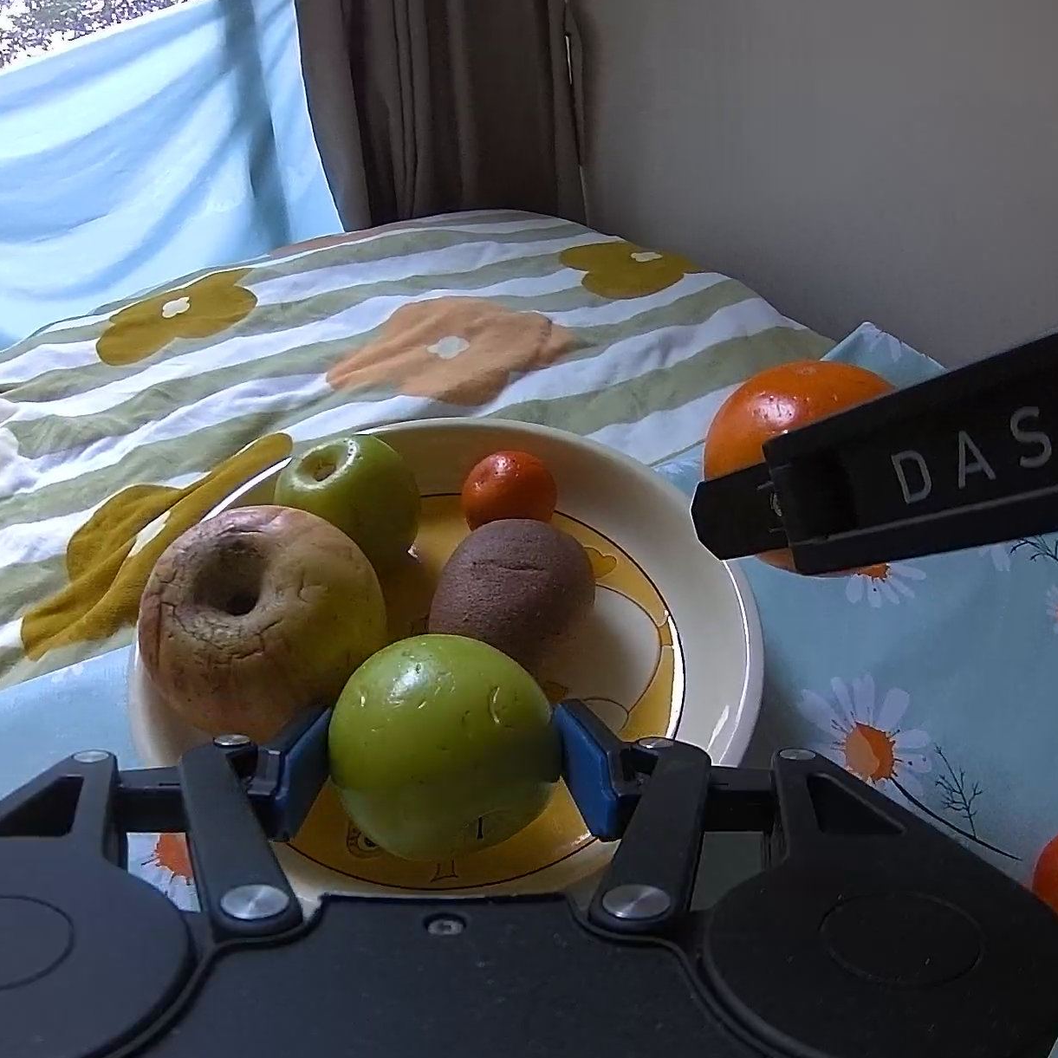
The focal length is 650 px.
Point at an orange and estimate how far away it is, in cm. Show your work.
Position in the image: (510, 487)
Endpoints: (460, 493), (554, 482)
Size in pixels = sqrt((554 - 460)**2 + (493 - 482)**2) = 95 px
True size ~ 3.6 cm
Distance from the camera = focal length * true size / size in pixels = 650 * 3.6 / 95 = 24.6 cm
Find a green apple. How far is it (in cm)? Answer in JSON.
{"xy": [444, 736], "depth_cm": 12.0}
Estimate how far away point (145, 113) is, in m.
0.997
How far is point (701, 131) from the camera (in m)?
0.879
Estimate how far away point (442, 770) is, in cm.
12.0
